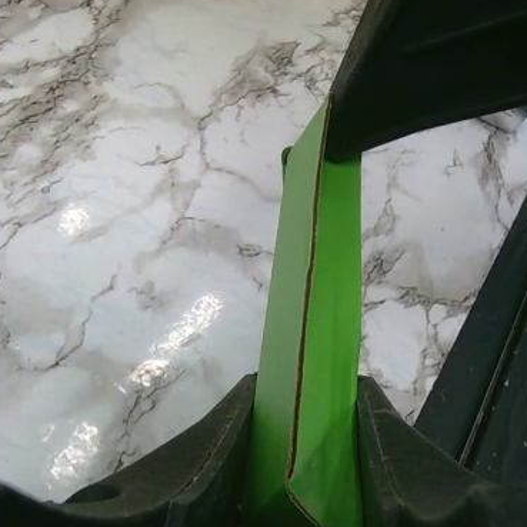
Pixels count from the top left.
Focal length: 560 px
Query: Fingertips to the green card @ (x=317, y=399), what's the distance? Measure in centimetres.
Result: About 2.9 cm.
